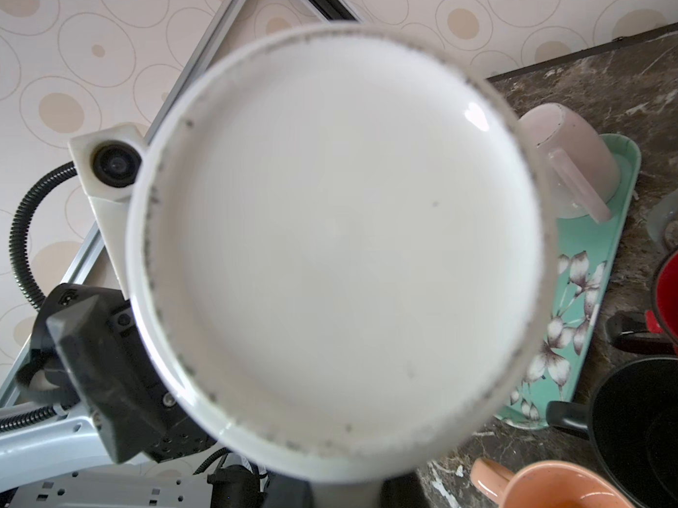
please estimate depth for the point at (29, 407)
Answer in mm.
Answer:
272 mm
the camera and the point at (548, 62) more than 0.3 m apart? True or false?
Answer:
True
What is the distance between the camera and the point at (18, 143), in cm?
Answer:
52.6 cm
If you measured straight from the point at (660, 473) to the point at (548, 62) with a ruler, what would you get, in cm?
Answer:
50.9 cm
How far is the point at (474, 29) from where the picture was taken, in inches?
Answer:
21.4 in
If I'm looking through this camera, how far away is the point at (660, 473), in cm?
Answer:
23.1 cm
